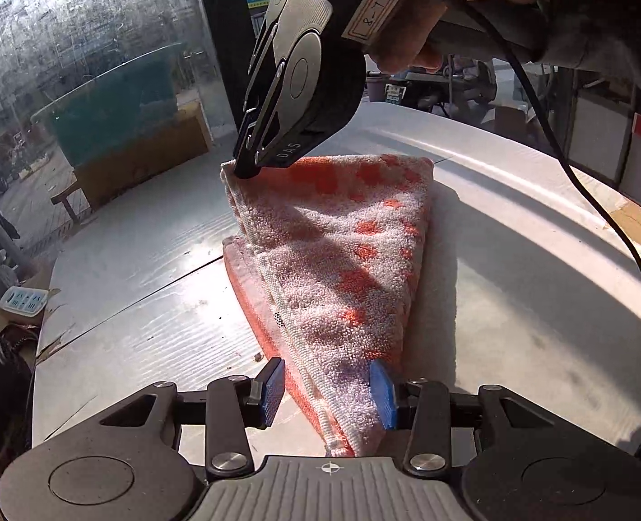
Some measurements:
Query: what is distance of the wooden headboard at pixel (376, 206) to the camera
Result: Not in frame
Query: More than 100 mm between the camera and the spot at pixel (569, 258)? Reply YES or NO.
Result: YES
